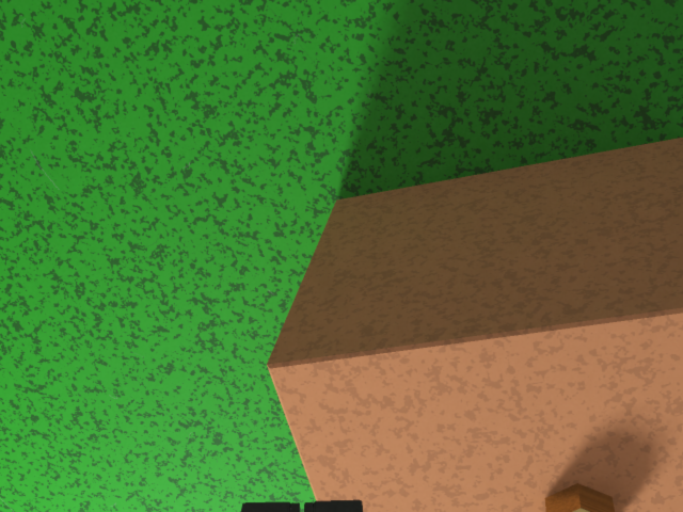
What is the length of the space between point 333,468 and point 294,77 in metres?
0.126

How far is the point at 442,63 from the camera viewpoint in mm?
252

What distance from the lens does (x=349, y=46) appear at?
255mm

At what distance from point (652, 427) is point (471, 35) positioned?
0.128 metres

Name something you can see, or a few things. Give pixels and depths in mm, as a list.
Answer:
- box (542,344): 178 mm

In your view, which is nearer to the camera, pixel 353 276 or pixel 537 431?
pixel 537 431

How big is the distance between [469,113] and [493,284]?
7.9 centimetres

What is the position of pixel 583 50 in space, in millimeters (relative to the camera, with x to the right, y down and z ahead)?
(73, -62, 243)

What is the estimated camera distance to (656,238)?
0.198 meters

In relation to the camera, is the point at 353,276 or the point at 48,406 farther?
the point at 48,406

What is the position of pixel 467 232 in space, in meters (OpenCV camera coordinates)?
(0.036, -0.007, 0.229)

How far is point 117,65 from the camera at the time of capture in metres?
0.271

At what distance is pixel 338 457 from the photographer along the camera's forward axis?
20.3 centimetres

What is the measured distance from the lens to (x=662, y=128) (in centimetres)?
25.0

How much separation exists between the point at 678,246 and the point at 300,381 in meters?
0.096

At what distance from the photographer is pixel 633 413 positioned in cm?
18.2

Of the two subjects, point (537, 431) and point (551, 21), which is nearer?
point (537, 431)

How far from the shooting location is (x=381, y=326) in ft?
0.640
